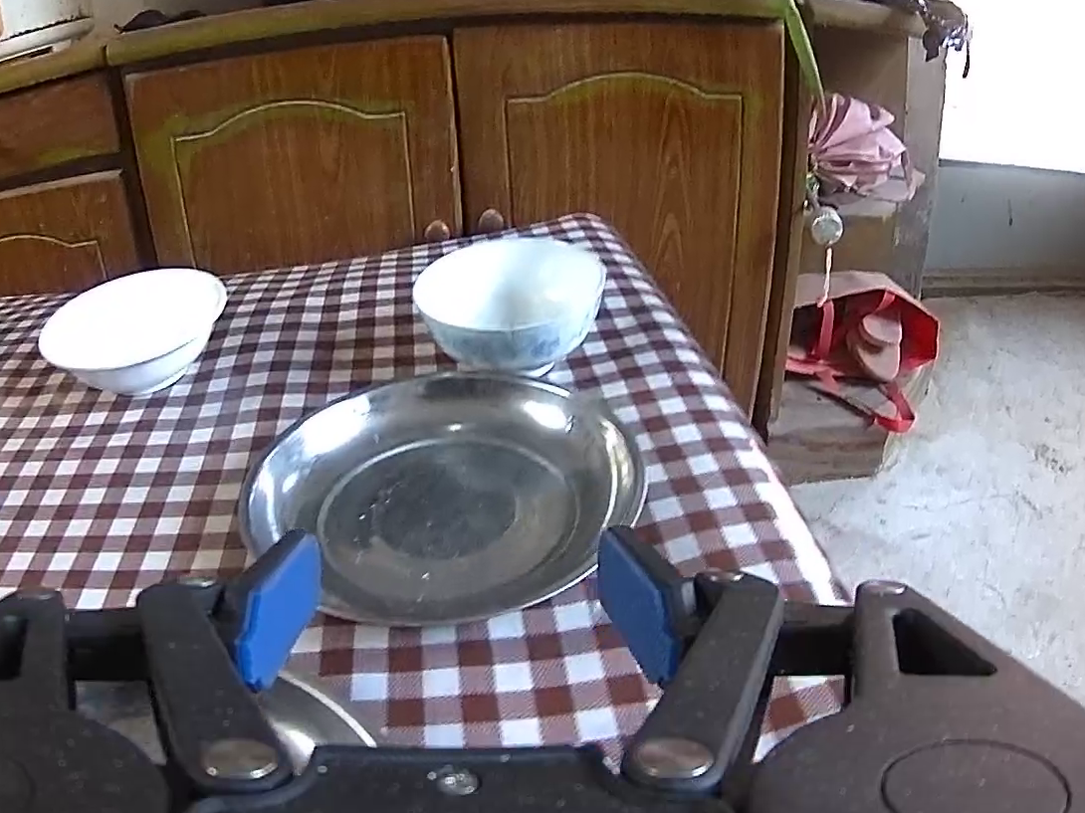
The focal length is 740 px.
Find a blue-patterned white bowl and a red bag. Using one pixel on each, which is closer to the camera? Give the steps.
Blue-patterned white bowl: at (509, 301), depth ≈ 54.9 cm
Red bag: at (867, 335), depth ≈ 103.6 cm
Comparison: 54.9 < 103.6
Answer: blue-patterned white bowl
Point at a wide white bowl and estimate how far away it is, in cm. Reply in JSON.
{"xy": [135, 330], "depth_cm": 57.2}
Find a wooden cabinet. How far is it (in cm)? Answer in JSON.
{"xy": [295, 146], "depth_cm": 78.2}
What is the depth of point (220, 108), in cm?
75.9
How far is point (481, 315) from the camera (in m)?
0.544
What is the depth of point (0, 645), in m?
0.073
